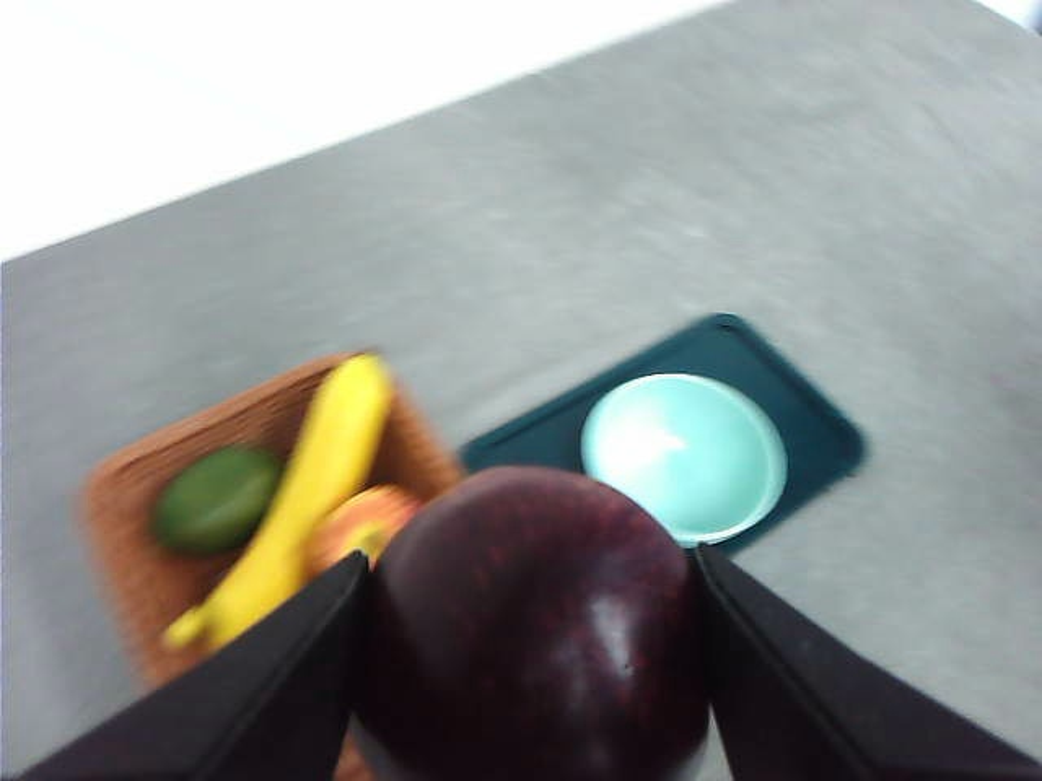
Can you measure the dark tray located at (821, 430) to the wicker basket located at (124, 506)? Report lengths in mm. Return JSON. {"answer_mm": 471}
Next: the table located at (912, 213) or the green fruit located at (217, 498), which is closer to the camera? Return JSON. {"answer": "green fruit"}
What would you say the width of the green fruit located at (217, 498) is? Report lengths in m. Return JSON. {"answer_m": 0.056}
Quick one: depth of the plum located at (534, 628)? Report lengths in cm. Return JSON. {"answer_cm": 9.1}
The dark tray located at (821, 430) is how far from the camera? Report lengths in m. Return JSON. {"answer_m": 0.550}
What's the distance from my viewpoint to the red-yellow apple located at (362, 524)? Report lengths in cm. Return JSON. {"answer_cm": 41.1}
